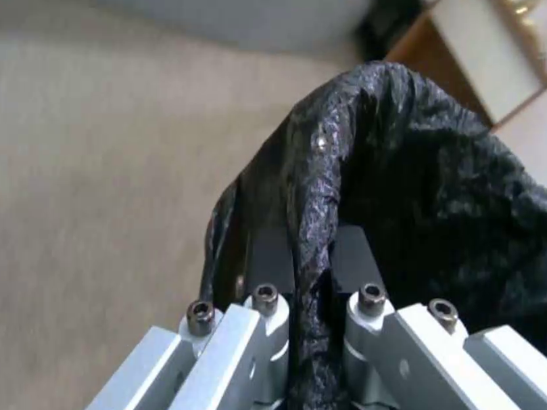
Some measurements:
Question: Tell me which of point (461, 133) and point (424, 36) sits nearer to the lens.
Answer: point (461, 133)

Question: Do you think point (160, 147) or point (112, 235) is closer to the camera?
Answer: point (112, 235)

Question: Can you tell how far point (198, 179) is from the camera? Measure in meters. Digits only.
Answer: 0.509

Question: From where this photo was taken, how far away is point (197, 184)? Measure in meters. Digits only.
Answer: 0.504

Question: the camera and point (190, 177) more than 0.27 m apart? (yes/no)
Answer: Yes.

